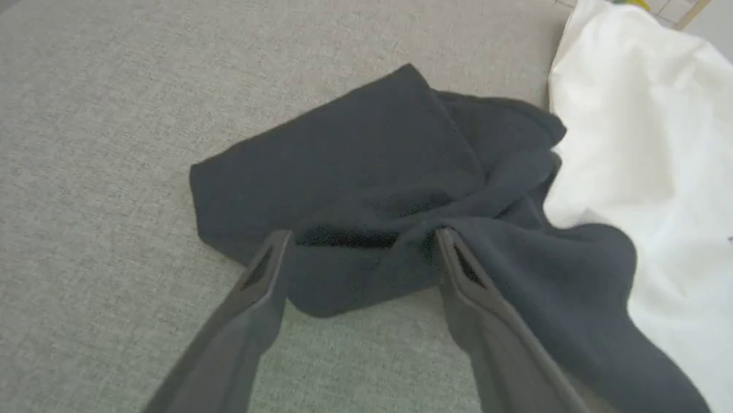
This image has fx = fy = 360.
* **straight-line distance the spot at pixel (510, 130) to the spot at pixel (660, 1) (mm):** 826
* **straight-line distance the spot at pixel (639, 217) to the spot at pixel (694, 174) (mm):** 64
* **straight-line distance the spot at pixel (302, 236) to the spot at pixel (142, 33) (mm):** 171
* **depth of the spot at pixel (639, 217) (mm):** 189
